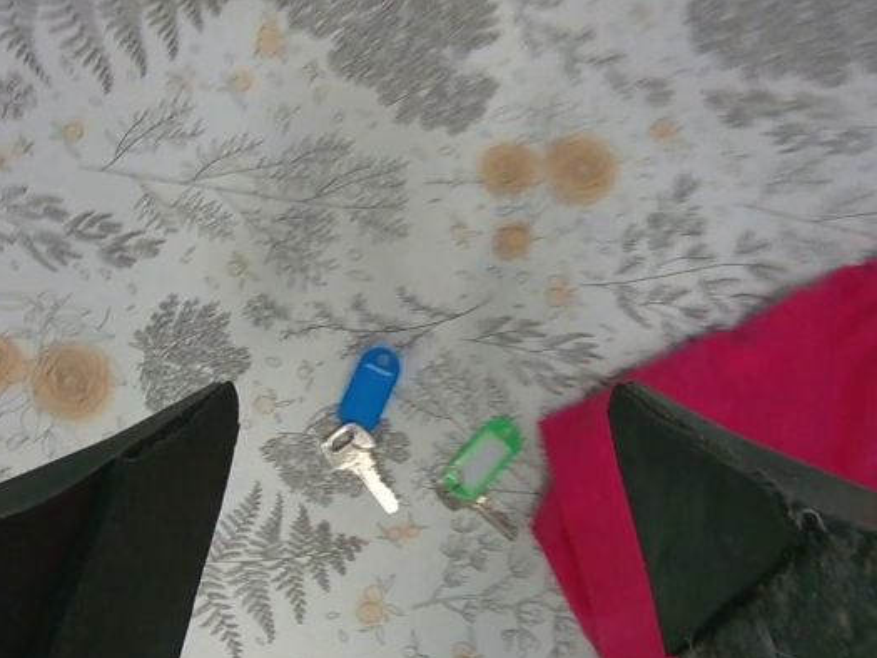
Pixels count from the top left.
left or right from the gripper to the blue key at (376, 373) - left
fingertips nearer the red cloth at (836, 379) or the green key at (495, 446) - the green key
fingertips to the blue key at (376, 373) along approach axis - 10.9 centimetres
